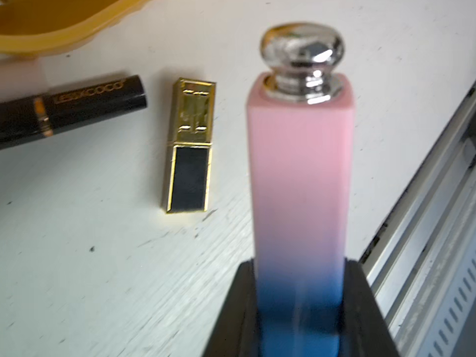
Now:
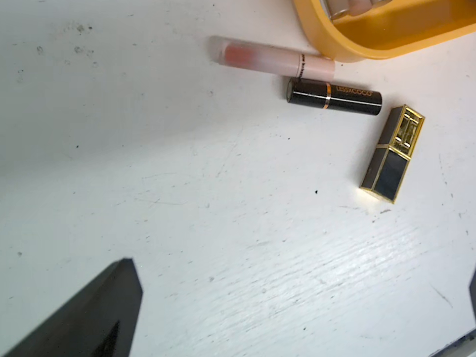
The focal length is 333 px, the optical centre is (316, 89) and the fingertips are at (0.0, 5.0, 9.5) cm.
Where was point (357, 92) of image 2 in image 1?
[96, 91]
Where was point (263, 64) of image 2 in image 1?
out of view
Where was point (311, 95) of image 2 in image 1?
[0, 135]
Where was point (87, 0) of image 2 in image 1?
out of view
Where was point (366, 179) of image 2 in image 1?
[164, 195]
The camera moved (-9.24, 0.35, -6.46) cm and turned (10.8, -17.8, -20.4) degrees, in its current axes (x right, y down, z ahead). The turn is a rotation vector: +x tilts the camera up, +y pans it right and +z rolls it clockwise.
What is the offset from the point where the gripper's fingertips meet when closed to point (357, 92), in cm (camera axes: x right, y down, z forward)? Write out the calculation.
Match in image 1: (96, 91)
Lens distortion: small
Corrected for the turn = (96, 91) rotated by (-10.8, 17.8, 20.4) degrees = (222, 99)
Disparity in x = 222 - 357 = -135 px
Pixels from centre = 222 - 316 = -94 px
Depth = (focal length * move right - pixels from centre * move ahead) / disparity = (333 * (-9.24) - (-94) * (-6.46)) / (-135) = (-3076.92 - 607.24) / (-135) = -3684.16 / (-135) = 27.3 cm
Right of the camera = (x - centre x) * depth / focal length = (357 - 316) * 27.3 / 333 = 3.4 cm
Down from the camera = (y - centre y) * depth / focal length = (92 - 89) * 27.3 / 333 = 0.2 cm
Offset = (right, down, depth) - fingertips = (3.4, 0.2, 27.3) - (0.0, 5.0, 9.5) = (3.4, -4.8, 17.8) cm
Between the fingers? no
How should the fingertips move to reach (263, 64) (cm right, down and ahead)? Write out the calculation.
Match in image 1: out of view, so can't triangulate
Depth ≈ 25.6 cm
Right of the camera = (x - centre x) * depth / focal length = (263 - 316) * 25.6 / 333 = -4.1 cm
Down from the camera = (y - centre y) * depth / focal length = (64 - 89) * 25.6 / 333 = -1.9 cm
Offset = (right, down, depth) - fingertips = (-4.1, -1.9, 25.6) - (0.0, 5.0, 9.5) = (-4.1, -6.9, 16.1) cm
Between the fingers? no
